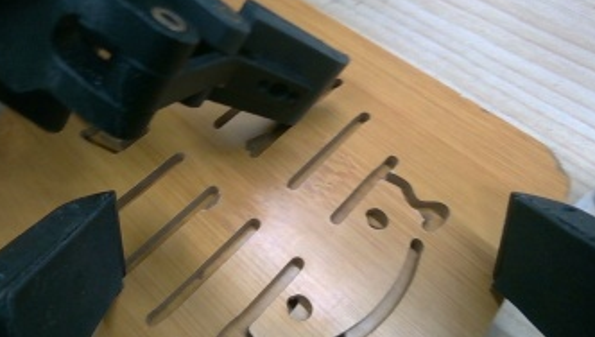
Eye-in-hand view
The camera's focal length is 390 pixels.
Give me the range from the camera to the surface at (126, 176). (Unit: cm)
10.9 centimeters.
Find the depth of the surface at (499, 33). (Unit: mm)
167 millimeters.
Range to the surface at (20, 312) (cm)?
5.2 centimeters.
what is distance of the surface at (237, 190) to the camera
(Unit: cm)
10.8 centimeters.
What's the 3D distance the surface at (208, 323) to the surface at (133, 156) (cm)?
5.3 centimeters.
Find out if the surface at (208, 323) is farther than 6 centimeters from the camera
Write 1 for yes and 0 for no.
1
